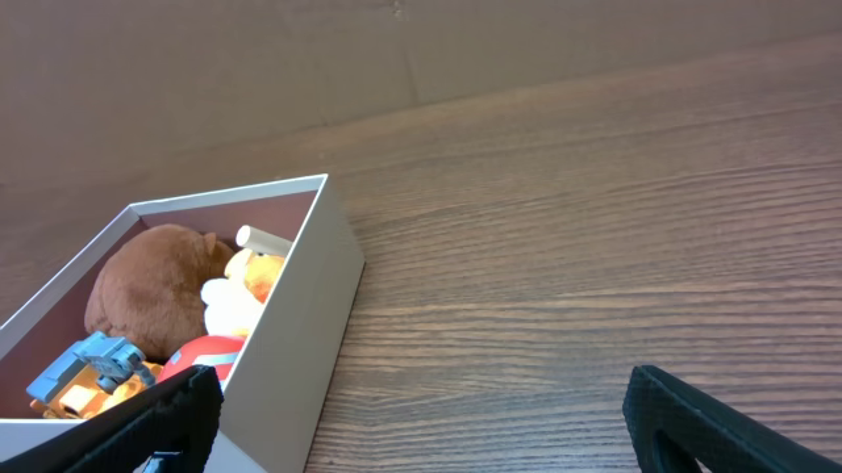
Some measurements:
To grasp the brown plush, the jaws have to slide left.
The along-axis distance from the fingertips to the brown plush works out to 18 centimetres.
